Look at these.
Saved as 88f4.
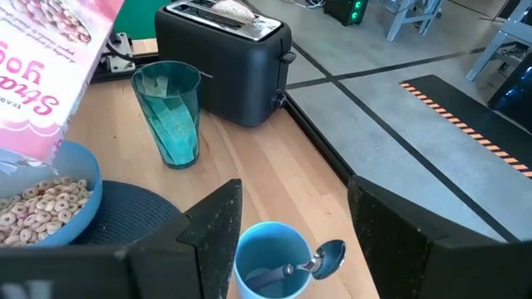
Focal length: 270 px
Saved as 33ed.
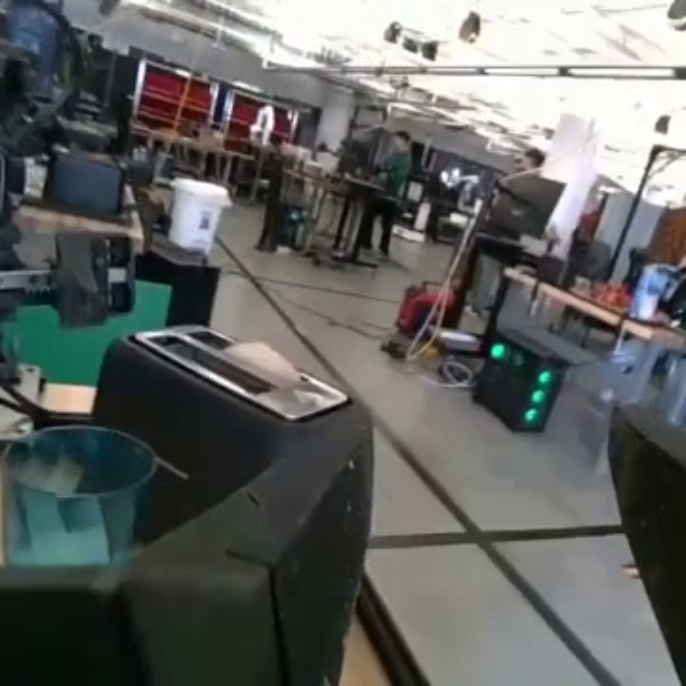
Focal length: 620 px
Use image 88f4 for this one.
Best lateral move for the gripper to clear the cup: right.
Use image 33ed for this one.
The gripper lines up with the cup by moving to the left.
